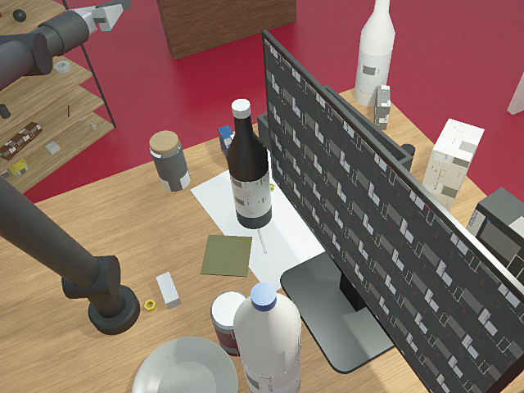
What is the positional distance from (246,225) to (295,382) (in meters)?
0.360

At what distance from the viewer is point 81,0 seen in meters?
3.074

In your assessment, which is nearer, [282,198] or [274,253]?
[274,253]

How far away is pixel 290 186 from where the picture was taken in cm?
86.5

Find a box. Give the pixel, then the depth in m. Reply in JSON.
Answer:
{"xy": [451, 161], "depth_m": 0.869}

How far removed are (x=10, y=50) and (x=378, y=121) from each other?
78.4 centimetres

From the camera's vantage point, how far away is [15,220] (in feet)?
1.728

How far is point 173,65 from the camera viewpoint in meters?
2.558

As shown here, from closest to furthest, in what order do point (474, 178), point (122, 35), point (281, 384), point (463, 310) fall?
point (463, 310) → point (281, 384) → point (474, 178) → point (122, 35)

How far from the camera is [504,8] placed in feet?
8.878

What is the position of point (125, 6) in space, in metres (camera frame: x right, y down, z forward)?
(-0.281, -0.391, 0.976)

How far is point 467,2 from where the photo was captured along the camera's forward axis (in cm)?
277.4

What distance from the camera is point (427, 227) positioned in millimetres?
503

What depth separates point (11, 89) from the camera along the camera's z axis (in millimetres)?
1995

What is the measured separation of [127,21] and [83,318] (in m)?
2.419

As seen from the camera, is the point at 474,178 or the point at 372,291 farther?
the point at 474,178

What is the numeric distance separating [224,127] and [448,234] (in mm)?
698

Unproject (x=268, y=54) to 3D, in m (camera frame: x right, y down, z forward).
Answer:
(0.009, -0.213, 0.709)
